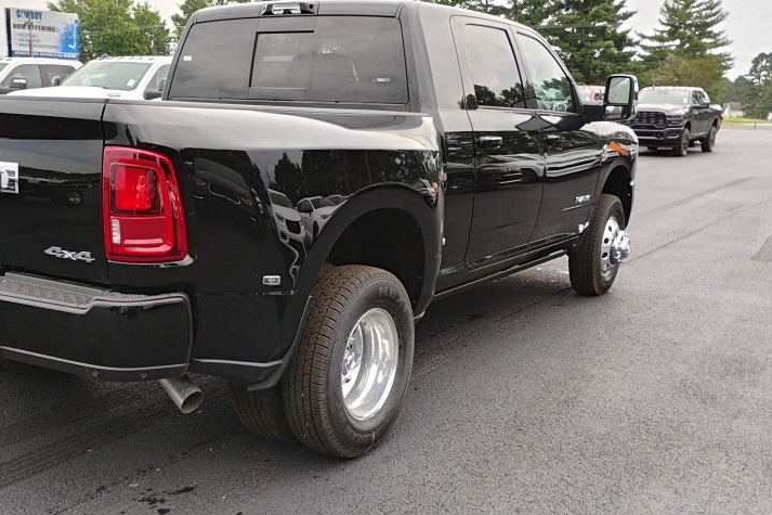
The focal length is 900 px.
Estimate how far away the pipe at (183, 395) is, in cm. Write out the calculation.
Edge pixels: (165, 378), (191, 413)
Physical span ~ 16.0 cm
Span in the image = sqrt((191 - 165)**2 + (413 - 378)**2) = 44 px
Distance from the camera = focal length * physical span / span in the image = 900 * 16.0 / 44 = 327.3 cm
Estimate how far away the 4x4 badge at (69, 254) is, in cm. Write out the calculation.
Edge pixels: (44, 250), (95, 258)
Physical span ~ 17.0 cm
Span in the image = sqrt((95 - 44)**2 + (258 - 250)**2) = 52 px
Distance from the camera = focal length * physical span / span in the image = 900 * 17.0 / 52 = 294.2 cm
